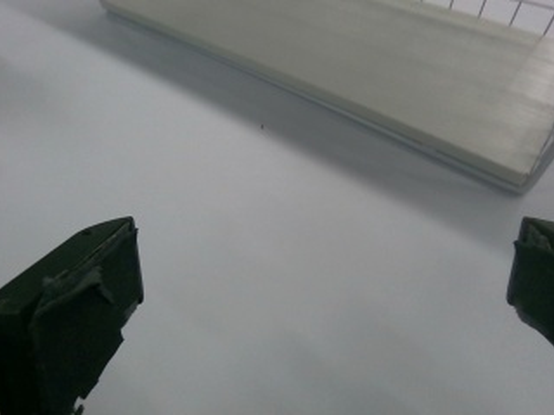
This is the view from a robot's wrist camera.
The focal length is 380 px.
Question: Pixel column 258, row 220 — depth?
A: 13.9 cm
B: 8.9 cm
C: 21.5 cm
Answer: C

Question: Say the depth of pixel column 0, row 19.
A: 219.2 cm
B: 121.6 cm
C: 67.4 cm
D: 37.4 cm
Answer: D

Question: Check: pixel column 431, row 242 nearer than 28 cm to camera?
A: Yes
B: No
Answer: A

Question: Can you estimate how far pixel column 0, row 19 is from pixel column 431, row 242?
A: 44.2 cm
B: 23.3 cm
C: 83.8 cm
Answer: A

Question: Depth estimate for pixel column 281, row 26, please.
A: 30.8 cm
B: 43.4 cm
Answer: A

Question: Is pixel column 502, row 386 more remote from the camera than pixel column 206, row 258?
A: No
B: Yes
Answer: A

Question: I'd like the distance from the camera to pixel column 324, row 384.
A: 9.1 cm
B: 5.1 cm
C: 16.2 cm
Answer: C

